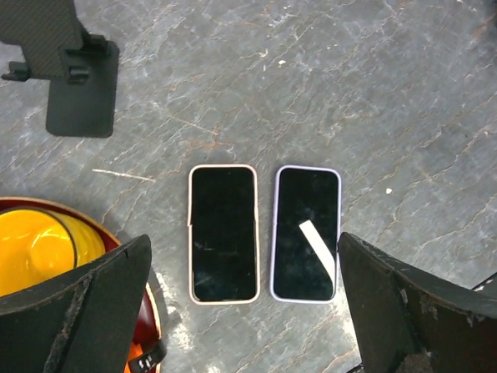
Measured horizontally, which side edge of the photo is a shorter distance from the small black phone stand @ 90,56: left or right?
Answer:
left
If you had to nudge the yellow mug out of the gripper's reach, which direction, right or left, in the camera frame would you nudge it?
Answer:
left
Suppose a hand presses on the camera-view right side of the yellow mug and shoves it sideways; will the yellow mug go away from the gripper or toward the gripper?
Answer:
away from the gripper
